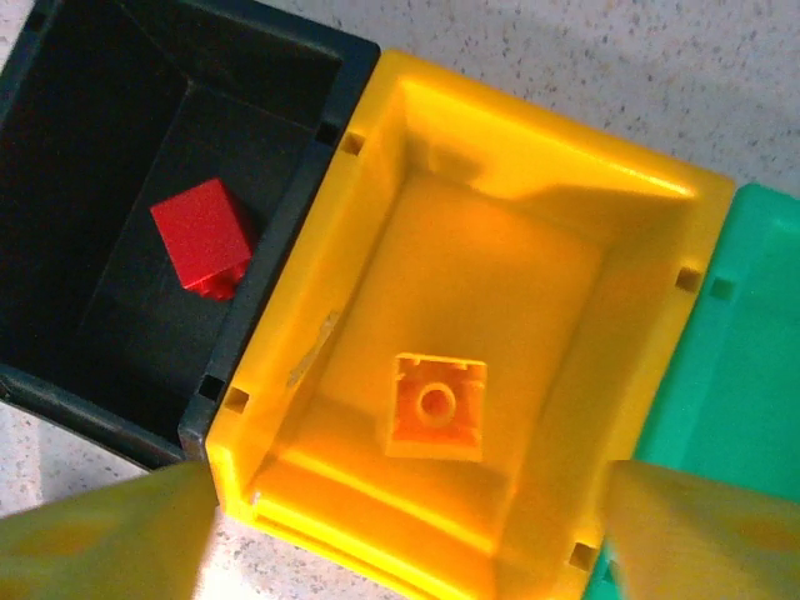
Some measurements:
The arm brings its fingertips to the black bin at (75, 125) by translating the gripper 5.1 inches left, 2.0 inches up and 5.3 inches forward.
The arm brings its fingertips to the yellow bin at (538, 164) by translating the gripper 1.8 inches right, 1.6 inches up and 4.2 inches forward.
The green bin at (738, 376) is positioned to the gripper's right.
Moving straight along its axis, the tool tip reaches the level of the green bin at (738, 376) after 4.4 inches.
